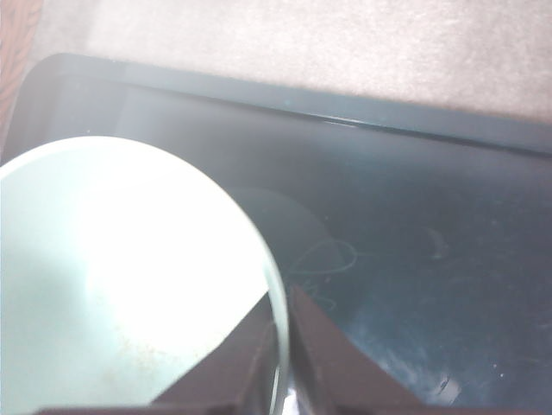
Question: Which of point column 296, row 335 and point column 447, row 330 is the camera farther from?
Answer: Point column 447, row 330 is farther.

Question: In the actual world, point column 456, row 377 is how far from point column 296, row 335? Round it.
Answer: roughly 0.08 m

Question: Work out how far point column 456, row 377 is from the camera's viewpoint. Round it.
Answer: The camera is 0.14 m from point column 456, row 377.

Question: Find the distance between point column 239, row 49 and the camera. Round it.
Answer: Approximately 0.18 m.

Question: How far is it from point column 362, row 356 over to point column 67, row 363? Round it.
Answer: Close to 0.11 m.

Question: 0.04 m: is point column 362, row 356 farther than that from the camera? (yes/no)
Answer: Yes.

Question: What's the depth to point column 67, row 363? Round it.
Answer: The depth is 0.14 m.

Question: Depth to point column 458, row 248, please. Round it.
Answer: Roughly 0.14 m.

